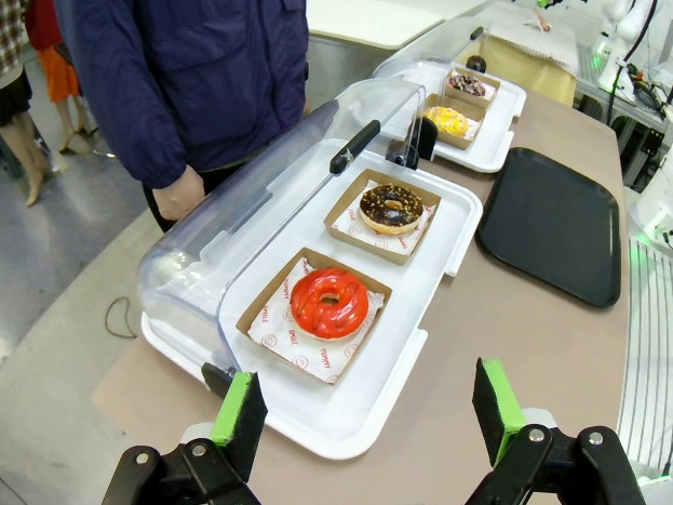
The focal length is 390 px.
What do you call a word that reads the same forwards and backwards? A word that reads the same both ways is called a palindrome.
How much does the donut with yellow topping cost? Can't tell from the photo
If I'm looking through this camera, how far away is the spot at (594, 321)? Seen from the camera, the spot at (594, 321) lies at a depth of 0.485 metres.
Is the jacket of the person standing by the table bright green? No, the jacket is dark blue.
Which is farther from the spot the photo was taken from, the spot at (451, 305) or the black tray at pixel (555, 220)? Between the spot at (451, 305) and the black tray at pixel (555, 220), the one lying at greater depth is the black tray at pixel (555, 220).
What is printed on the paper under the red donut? Small red lettering
